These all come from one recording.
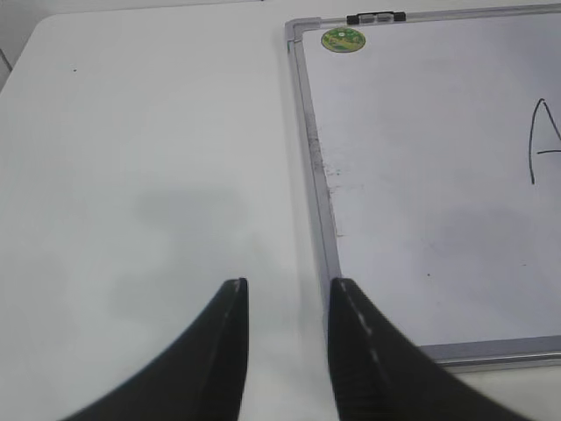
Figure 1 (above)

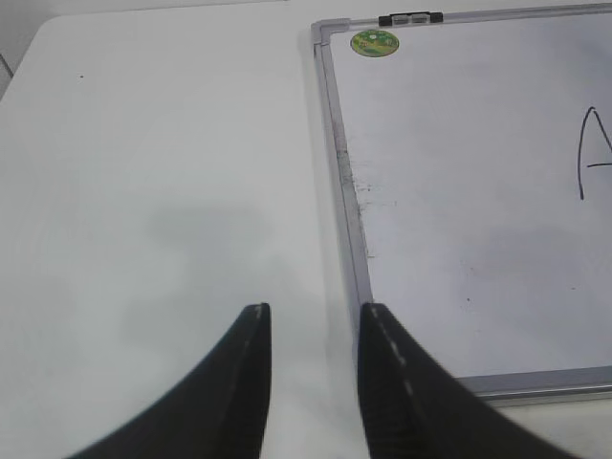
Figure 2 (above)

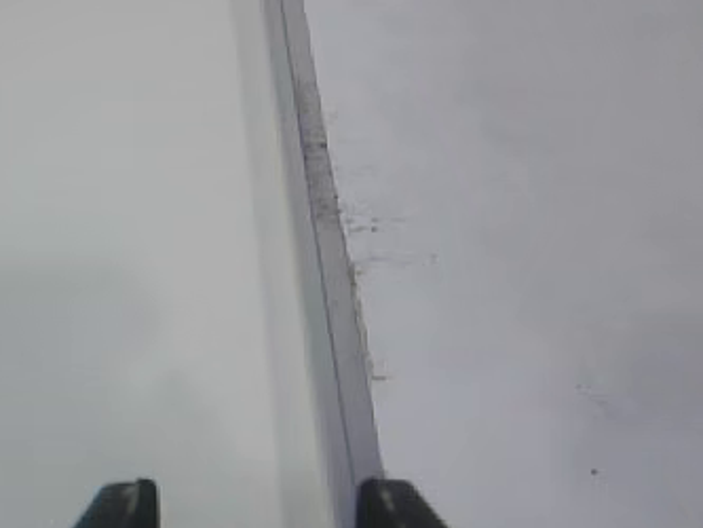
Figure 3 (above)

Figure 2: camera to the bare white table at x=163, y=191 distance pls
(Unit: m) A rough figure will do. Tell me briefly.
Depth: 0.41 m.
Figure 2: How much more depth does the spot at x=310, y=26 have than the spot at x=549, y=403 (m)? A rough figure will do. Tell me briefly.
By about 0.28 m.
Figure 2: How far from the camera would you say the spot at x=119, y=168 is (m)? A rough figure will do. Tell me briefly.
It's about 0.43 m away.
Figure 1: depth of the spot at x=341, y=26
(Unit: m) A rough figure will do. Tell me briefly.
0.55 m, roughly.
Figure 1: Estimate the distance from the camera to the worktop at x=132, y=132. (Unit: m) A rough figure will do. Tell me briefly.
It's about 0.45 m away.
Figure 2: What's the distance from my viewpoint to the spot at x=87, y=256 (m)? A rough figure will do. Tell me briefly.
Roughly 0.37 m from the viewpoint.
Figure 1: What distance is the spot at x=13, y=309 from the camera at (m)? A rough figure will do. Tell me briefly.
0.33 m, roughly.
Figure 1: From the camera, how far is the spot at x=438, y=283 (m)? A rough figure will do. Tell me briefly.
Depth: 0.33 m.
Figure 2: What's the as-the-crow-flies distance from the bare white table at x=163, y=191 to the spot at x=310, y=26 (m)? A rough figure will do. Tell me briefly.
approx 0.29 m
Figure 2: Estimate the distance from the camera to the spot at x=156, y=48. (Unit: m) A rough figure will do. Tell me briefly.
Close to 0.55 m.
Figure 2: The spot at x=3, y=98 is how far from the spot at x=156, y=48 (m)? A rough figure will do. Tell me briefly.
Estimated: 0.17 m.
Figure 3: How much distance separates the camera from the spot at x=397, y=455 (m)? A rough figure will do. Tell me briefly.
Approximately 0.34 m.
